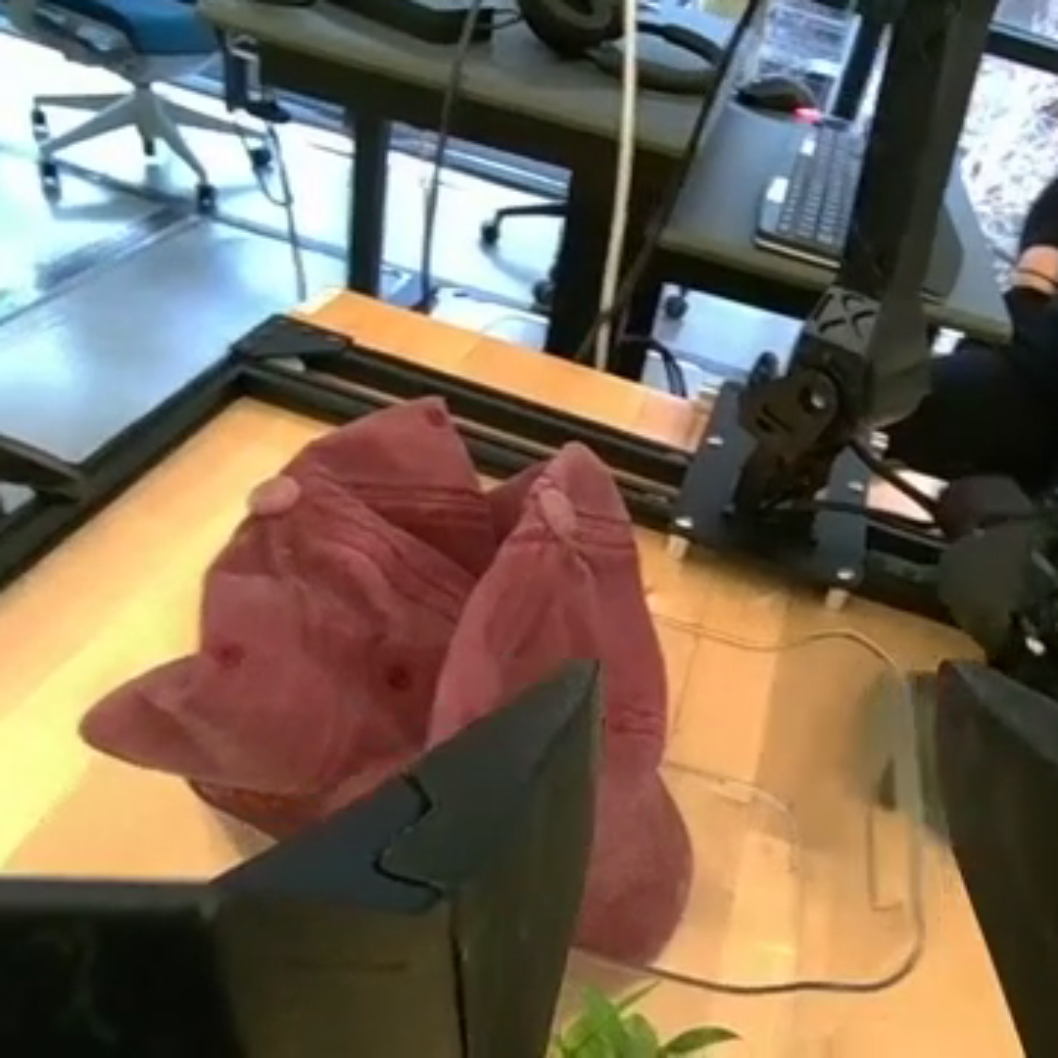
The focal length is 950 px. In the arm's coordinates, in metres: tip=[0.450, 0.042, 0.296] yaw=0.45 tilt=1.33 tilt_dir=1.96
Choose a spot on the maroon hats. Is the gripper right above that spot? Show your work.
Maroon hats: at (421, 615)
Where the gripper would land: below the picture
Error right in the picture ≈ -0.059 m
Error up in the picture ≈ 0.163 m
Picture right, in the arm's axes = (cos(yaw), sin(yaw)) = (cos(0.45), sin(0.45)) = (0.900, 0.435)
Picture up, in the arm's axes = (-sin(yaw), cos(yaw)) = (-0.435, 0.900)
Move = error right * picture right + error up * picture up = -0.059 * (0.900, 0.435) + 0.163 * (-0.435, 0.900) = (-0.124, 0.121) m
New position = tip + move = (0.450, 0.042) + (-0.124, 0.121) = (0.326, 0.163) m
Distance to move = sqrt((-0.124)^2 + 0.121^2) = 0.173 m
Lined up (within 0.02 m)? 0.173 >= 0.02, so no
